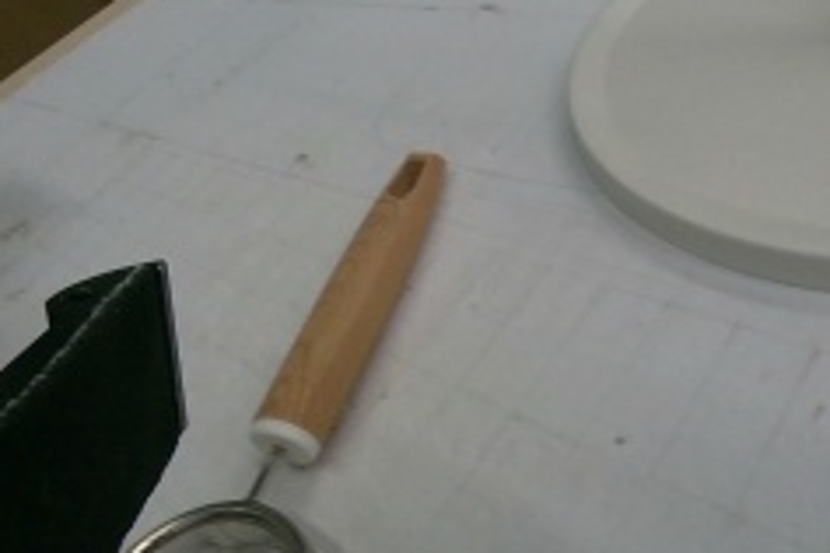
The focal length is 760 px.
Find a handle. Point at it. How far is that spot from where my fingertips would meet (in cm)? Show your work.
Where the fingertips would meet: pixel (490, 309), depth ≈ 11.2 cm
Handle: pixel (334, 344), depth ≈ 21.4 cm
Ahead = object depth - fingertip depth = 21.4 - 11.2 = 10.2 cm
Right of the fingertips ≈ -3.6 cm
Down from the fingertips ≈ 1.6 cm
Total distance = √(ahead² + right² + down²) = √(10.2² + (-3.6)² + 1.6²) = 10.9 cm
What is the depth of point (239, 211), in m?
0.311
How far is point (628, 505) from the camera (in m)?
0.170
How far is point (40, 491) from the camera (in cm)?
6.8
